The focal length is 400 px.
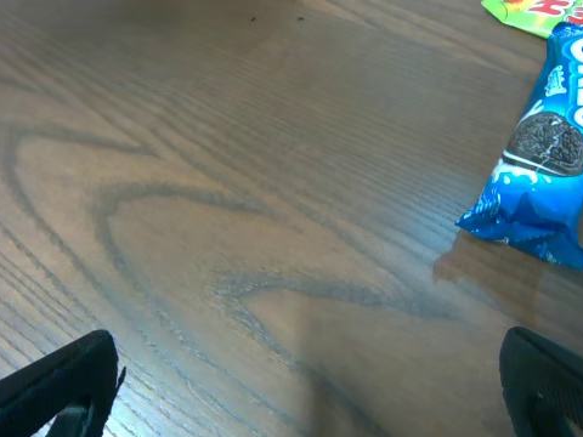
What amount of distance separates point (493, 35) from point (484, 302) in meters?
0.211

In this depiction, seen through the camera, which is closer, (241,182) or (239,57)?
(241,182)

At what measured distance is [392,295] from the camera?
19.3 cm

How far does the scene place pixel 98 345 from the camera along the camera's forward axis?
0.294 ft

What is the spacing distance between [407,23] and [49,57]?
27.8 centimetres

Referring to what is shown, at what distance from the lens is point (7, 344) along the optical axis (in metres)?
0.194

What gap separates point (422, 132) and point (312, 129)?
0.069 m

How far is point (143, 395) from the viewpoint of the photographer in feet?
0.585

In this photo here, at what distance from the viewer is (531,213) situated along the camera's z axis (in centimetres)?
17.0

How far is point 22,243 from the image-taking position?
8.77 inches

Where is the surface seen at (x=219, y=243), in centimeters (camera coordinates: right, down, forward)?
(-3.9, 1.3, 21.5)

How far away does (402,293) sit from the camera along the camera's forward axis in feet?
0.635

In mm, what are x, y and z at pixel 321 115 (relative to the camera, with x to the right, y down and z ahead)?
(20, -67, 257)

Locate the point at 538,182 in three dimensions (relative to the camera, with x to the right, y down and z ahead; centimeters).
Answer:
(11.0, -1.6, 17.1)

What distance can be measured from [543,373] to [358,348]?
0.111 meters

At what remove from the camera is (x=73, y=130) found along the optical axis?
26.5 centimetres

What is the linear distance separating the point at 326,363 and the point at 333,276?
43 millimetres

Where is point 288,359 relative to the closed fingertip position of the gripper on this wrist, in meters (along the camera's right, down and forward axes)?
(-0.004, 0.031, 0.087)

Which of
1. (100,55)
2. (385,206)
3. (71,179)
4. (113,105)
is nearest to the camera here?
(385,206)

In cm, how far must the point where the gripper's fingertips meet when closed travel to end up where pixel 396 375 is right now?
9.8

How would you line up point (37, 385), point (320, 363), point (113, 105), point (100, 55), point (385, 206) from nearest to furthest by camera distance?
point (37, 385), point (320, 363), point (385, 206), point (113, 105), point (100, 55)

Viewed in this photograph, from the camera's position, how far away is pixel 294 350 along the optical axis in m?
0.184

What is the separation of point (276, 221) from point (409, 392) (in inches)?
4.23

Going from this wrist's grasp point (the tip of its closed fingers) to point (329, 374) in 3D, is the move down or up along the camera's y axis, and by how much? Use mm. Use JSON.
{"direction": "down", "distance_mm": 36}

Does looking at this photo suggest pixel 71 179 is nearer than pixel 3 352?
No

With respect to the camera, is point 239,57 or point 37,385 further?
point 239,57

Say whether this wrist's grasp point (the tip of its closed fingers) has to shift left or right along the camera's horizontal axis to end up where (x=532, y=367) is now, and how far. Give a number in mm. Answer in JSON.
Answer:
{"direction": "right", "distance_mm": 48}
